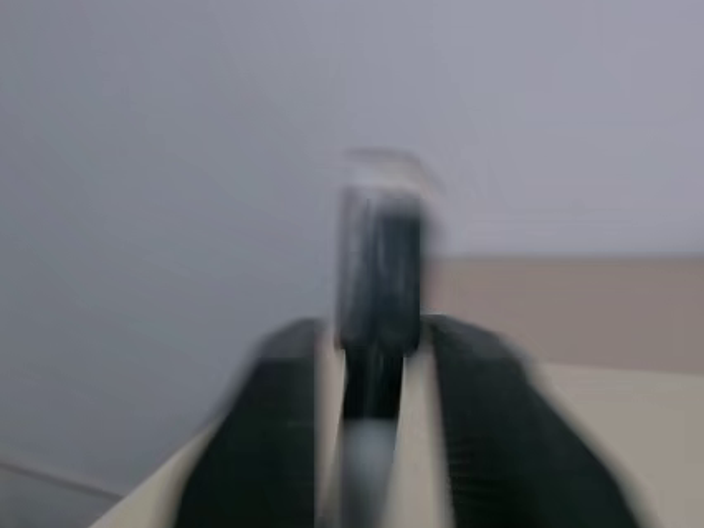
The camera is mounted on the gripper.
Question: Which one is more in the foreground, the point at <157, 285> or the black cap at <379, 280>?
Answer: black cap at <379, 280>

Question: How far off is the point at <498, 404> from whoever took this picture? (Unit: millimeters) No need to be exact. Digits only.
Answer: 76

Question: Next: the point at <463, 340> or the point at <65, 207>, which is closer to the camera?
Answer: point at <463, 340>

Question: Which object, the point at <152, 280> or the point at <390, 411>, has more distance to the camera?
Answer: point at <152, 280>

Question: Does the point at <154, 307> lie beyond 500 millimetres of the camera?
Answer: yep

